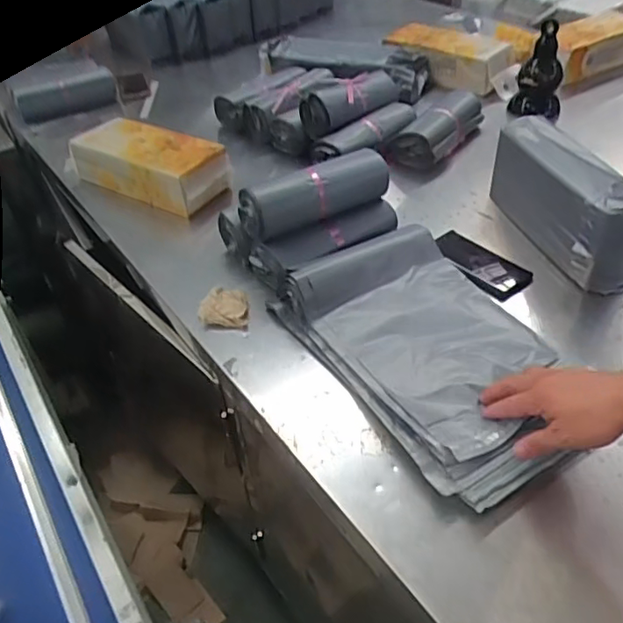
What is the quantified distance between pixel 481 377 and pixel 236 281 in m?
0.438

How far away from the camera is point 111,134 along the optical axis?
122.1 centimetres

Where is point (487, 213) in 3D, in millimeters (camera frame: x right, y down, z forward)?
(316, -176, 1048)

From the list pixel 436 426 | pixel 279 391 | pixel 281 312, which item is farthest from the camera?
pixel 281 312

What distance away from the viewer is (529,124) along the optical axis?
0.980 meters

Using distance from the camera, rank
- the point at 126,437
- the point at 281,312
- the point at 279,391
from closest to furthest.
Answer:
the point at 279,391 → the point at 281,312 → the point at 126,437

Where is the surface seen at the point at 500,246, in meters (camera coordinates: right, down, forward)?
(0.314, -0.109, 0.970)

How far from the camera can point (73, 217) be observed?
4.314 feet

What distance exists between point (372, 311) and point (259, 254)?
208 millimetres

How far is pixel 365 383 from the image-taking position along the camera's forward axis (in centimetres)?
74.0

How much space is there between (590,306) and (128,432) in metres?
1.296

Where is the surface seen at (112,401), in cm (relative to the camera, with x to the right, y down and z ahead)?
(-58.7, 26.6, 172.3)

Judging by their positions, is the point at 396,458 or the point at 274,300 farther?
the point at 274,300

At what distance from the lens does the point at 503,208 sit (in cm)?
103.3

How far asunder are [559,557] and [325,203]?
1.880 ft

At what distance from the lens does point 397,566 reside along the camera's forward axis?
0.588m

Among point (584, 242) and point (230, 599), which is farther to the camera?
point (230, 599)

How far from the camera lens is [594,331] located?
0.811m

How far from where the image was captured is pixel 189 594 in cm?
140.2

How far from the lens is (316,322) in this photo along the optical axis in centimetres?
81.8

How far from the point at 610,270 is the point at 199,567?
1171 mm

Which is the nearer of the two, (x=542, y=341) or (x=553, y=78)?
(x=542, y=341)

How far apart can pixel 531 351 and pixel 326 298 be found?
28.0 cm
